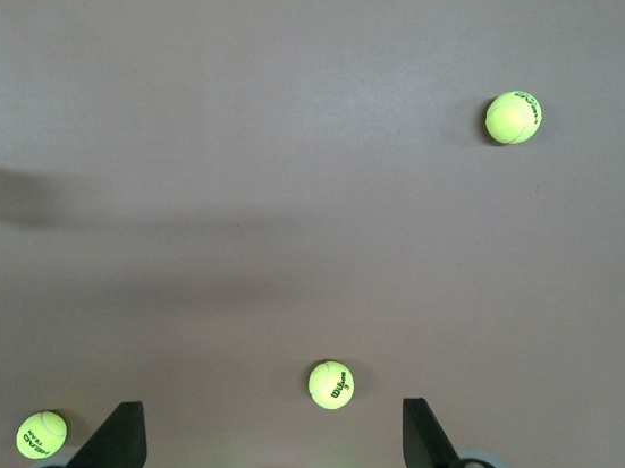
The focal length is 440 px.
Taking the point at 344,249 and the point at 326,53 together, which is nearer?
the point at 326,53

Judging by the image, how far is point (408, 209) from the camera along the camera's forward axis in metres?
0.642

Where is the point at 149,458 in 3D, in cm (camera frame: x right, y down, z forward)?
(-27.5, 37.9, 71.8)

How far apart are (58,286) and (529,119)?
0.708 m

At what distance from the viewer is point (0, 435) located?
0.708 metres

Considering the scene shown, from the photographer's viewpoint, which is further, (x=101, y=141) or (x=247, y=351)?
(x=247, y=351)

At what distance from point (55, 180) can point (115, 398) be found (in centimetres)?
35.6

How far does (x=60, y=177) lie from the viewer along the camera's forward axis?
2.066 ft

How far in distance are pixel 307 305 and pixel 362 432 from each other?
238mm

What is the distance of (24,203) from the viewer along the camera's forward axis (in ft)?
2.086

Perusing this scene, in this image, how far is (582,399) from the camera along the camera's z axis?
702 millimetres

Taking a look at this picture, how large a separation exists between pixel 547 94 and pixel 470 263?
0.841 ft

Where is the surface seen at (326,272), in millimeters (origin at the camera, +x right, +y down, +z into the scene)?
(20, 58, 659)

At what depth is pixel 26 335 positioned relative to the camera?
676 millimetres

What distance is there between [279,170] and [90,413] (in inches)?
19.90

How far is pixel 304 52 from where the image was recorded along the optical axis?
60.1 centimetres

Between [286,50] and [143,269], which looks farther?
[143,269]

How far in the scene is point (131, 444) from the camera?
0.137 meters

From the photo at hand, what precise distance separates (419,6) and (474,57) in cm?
10.1

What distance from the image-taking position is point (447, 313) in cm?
67.3

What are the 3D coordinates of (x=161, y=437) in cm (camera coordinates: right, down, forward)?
(-25.1, 34.0, 71.1)
